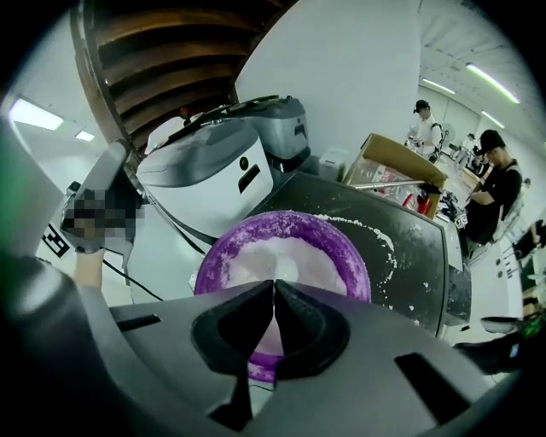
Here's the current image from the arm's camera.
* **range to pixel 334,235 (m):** 0.13
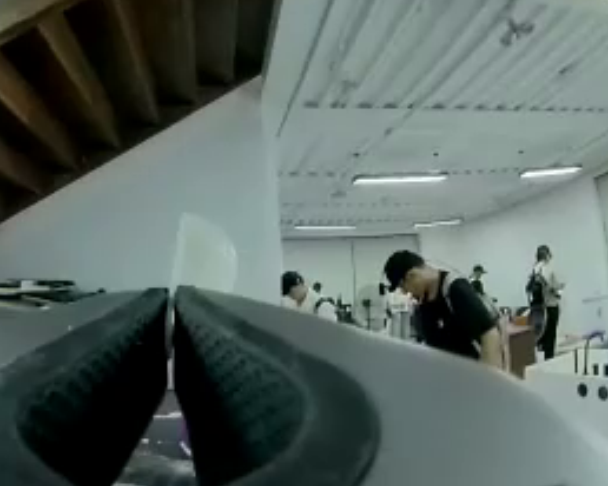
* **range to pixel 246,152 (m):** 2.23
